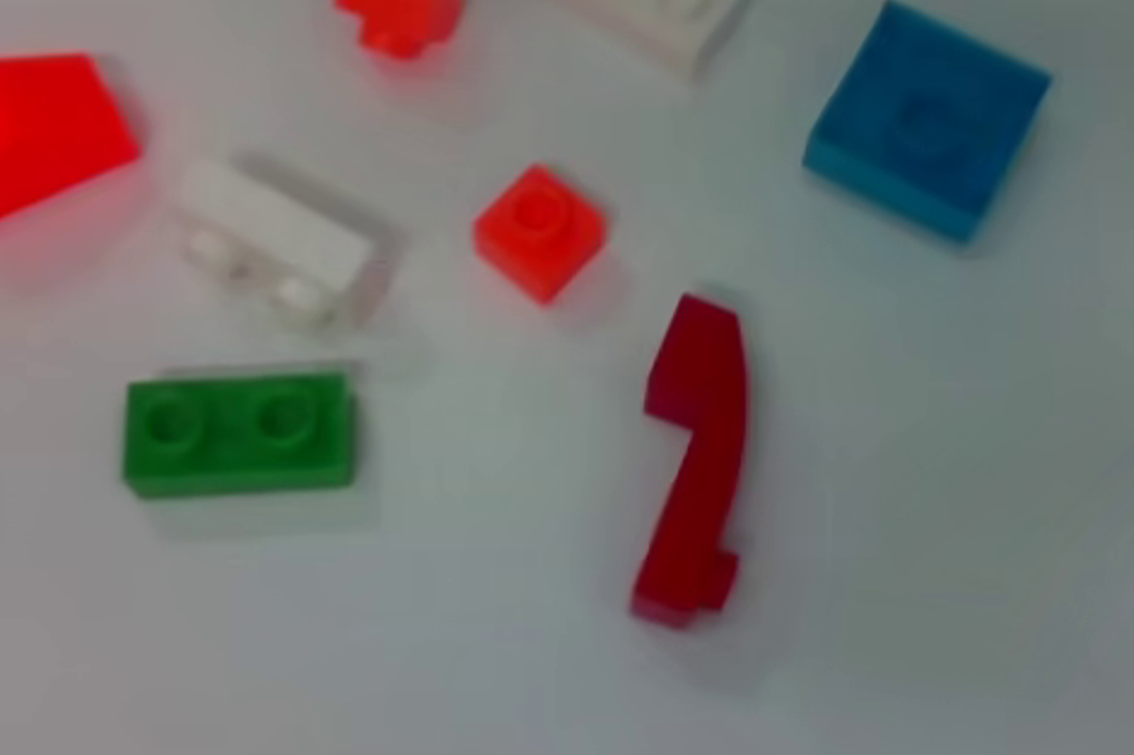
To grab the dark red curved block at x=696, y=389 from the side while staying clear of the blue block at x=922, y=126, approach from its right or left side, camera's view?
left
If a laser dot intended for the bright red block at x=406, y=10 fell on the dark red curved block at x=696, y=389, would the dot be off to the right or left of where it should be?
right
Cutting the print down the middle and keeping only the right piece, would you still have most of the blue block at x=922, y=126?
yes
